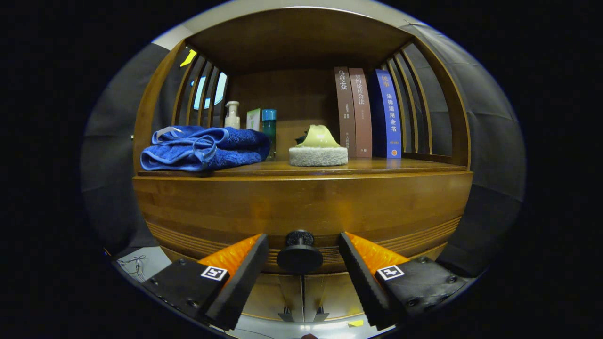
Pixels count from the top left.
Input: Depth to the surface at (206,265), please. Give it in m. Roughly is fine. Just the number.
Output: 0.07
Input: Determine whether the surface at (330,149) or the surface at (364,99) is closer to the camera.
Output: surface at (330,149)
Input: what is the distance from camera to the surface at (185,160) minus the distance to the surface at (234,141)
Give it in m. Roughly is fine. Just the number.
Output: -0.04
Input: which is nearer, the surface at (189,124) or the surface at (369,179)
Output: surface at (369,179)
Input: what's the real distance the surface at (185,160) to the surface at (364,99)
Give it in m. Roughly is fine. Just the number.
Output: 0.37
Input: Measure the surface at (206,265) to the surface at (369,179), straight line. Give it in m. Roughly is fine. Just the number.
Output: 0.15
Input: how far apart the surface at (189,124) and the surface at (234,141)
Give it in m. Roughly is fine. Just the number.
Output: 0.23
